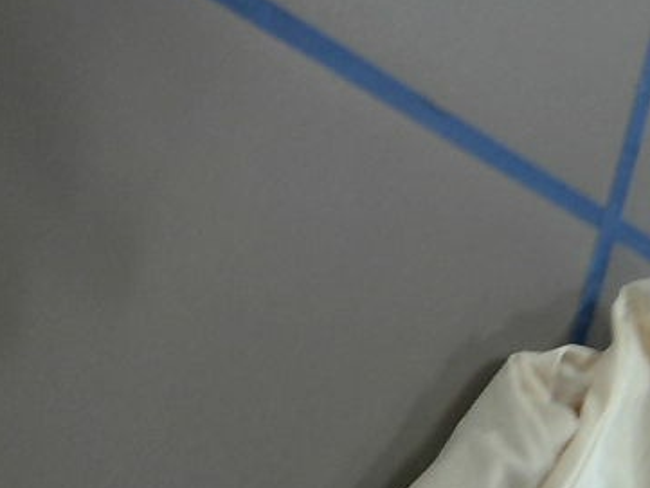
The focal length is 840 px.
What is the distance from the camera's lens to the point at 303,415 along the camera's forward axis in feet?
0.86

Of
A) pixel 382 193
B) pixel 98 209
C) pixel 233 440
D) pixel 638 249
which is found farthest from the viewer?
pixel 638 249

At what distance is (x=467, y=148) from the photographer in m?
0.29

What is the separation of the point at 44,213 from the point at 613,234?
0.22 meters

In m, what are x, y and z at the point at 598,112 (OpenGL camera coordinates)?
(0.107, 0.051, -0.324)

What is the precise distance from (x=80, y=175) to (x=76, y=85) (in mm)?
24

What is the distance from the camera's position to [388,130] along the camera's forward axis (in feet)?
0.90

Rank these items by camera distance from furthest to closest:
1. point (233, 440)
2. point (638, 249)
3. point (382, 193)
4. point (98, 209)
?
point (638, 249) > point (382, 193) > point (233, 440) > point (98, 209)

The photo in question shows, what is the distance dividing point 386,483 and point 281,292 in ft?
0.25

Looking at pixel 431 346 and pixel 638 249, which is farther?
pixel 638 249

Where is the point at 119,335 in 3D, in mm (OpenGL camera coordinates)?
(-57, -25, -233)

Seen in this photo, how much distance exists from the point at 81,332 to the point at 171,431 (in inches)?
1.53

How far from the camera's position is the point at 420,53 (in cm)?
27.9

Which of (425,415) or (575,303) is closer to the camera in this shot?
(425,415)

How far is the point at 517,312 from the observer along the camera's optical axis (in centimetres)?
30.5

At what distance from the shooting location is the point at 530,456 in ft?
0.94

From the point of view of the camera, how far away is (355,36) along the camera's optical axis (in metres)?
0.27

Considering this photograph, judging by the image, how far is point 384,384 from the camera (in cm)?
27.7

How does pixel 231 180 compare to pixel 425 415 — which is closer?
pixel 231 180

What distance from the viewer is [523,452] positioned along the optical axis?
11.27 inches

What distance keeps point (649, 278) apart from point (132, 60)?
22.4 cm

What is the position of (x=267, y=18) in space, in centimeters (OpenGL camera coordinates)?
(-1.7, 6.8, -25.2)

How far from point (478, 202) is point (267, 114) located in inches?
3.40
